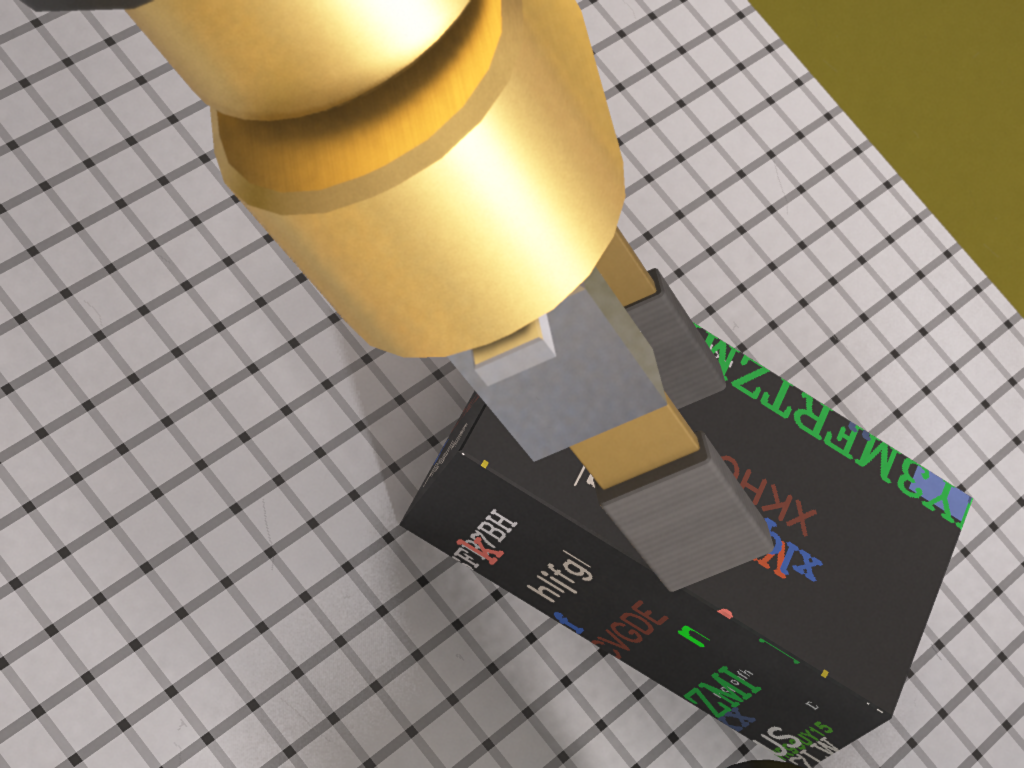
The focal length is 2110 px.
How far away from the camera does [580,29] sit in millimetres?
367

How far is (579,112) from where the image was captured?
0.335 meters

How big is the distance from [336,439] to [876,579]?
0.186 metres

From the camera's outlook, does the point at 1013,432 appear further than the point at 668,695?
Yes

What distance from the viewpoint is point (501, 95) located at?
1.030 ft

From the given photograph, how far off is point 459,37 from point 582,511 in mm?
354

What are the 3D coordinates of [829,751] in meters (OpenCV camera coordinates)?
(0.105, 0.122, 0.701)

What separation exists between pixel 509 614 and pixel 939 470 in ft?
0.628

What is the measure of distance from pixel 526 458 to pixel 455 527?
4.4 centimetres

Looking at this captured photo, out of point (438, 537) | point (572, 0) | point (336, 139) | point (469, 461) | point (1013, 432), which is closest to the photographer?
point (336, 139)

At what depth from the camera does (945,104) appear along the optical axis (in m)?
1.773

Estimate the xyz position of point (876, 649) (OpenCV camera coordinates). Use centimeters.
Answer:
(11.7, 8.5, 67.7)

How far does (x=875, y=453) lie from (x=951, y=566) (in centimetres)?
9.1

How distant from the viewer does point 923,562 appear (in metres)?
0.699

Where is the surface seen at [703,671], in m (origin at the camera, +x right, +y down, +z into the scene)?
(0.063, 0.095, 0.696)

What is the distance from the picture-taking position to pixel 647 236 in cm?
79.8

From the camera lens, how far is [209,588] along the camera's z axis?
67.4 cm

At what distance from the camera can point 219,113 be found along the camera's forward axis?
1.104 ft

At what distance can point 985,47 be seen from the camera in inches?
71.68

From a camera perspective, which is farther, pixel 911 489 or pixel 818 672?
pixel 911 489

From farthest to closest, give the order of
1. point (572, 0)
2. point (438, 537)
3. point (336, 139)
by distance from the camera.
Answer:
1. point (438, 537)
2. point (572, 0)
3. point (336, 139)

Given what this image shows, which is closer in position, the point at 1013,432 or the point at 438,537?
the point at 438,537
